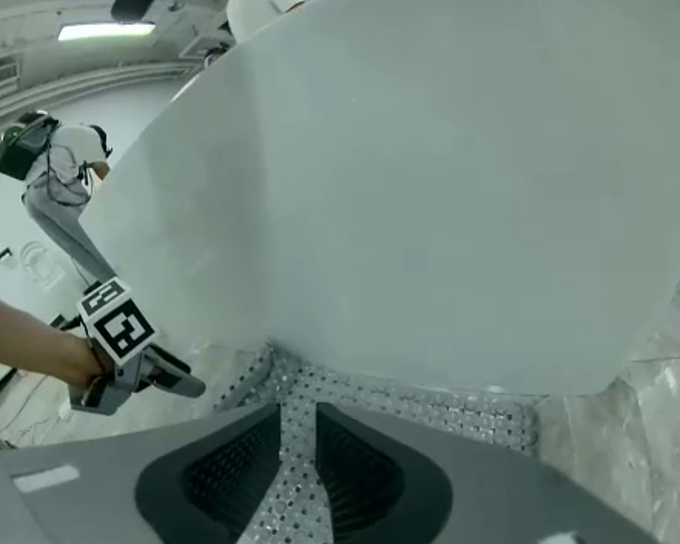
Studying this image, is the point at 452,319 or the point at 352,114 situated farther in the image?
the point at 452,319

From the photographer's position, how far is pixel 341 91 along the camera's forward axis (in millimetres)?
220

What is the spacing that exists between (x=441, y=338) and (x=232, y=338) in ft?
1.69

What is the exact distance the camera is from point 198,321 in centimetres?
59.8

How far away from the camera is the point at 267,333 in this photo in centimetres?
49.7

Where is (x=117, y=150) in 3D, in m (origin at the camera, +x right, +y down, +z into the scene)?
(-3.008, -1.827, 2.204)

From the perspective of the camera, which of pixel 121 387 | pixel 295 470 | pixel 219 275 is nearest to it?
pixel 121 387

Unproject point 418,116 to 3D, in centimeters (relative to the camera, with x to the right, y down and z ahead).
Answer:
(8.3, -15.8, 21.5)

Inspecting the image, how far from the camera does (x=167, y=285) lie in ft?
1.80

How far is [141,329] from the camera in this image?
0.21 m

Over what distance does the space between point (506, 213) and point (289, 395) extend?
49.7 cm

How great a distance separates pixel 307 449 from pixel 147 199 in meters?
0.60

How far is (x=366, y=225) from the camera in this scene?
290mm

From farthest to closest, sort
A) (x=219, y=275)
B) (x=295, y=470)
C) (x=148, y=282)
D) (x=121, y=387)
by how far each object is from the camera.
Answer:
(x=148, y=282) > (x=219, y=275) > (x=295, y=470) > (x=121, y=387)

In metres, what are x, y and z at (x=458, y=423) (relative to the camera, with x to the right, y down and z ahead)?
(0.211, 0.249, 0.338)

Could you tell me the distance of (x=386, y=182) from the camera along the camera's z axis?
0.847 feet

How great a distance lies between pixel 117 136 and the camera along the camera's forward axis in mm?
2175

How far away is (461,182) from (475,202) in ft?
0.09

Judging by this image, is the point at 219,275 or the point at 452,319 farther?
the point at 219,275

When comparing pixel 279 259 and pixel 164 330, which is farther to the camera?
pixel 164 330

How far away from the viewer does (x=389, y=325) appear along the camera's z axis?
0.37 meters

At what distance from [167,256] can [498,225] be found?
63.8cm

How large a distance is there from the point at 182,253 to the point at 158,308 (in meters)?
0.40
